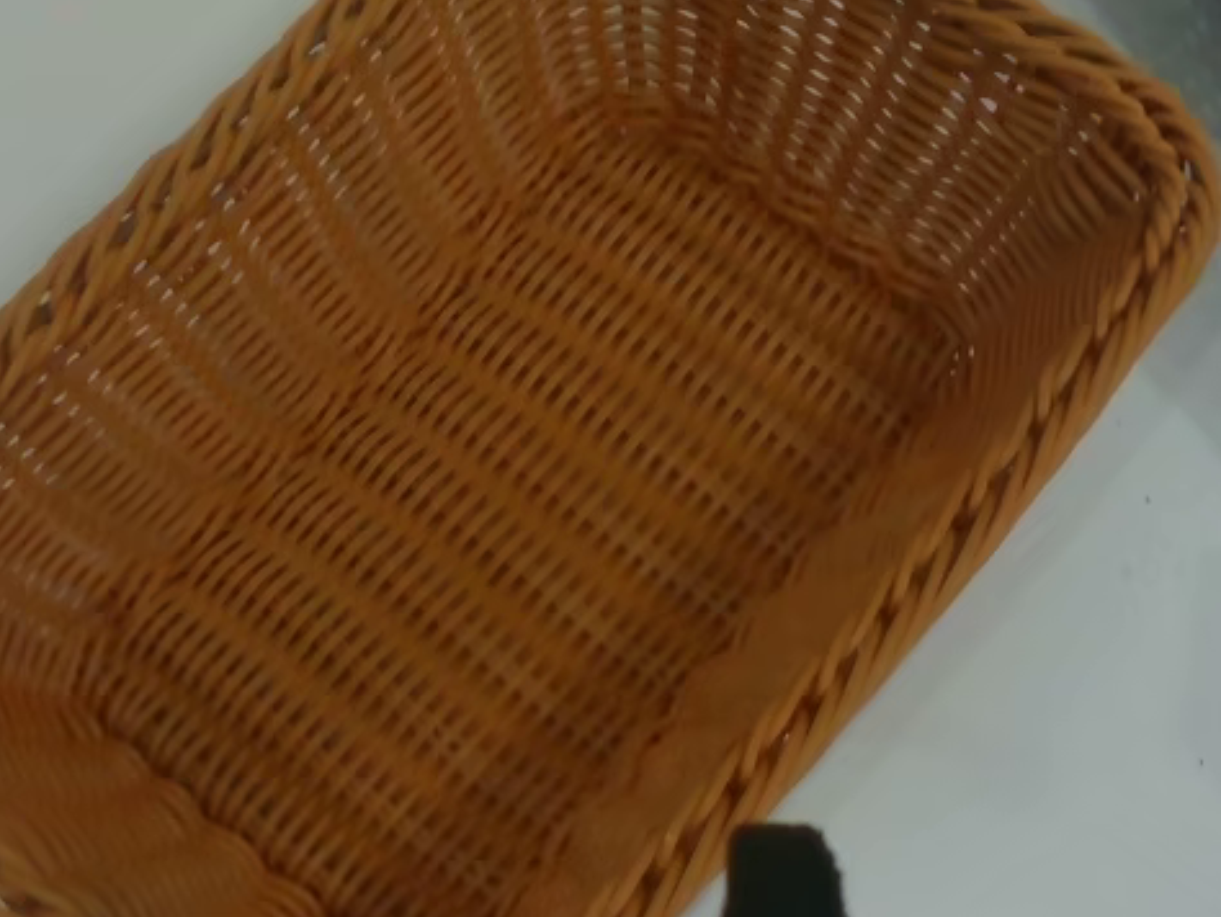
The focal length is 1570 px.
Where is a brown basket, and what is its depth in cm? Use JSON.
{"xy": [325, 624], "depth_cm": 41.7}
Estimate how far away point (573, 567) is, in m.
0.421
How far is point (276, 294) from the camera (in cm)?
40.8
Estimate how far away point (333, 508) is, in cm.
43.0
